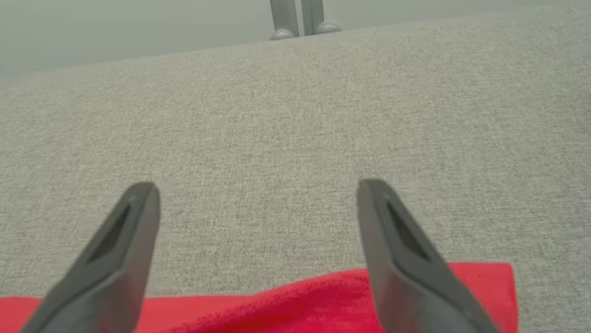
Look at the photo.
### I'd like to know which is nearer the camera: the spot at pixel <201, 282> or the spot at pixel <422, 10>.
spot at pixel <201, 282>

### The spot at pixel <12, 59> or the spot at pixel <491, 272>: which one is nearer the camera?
spot at pixel <491, 272>

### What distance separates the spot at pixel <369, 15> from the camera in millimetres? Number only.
754

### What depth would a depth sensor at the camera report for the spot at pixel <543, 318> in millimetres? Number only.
207

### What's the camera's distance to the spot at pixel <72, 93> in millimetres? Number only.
409

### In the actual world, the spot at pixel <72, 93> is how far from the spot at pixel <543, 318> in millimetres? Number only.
375

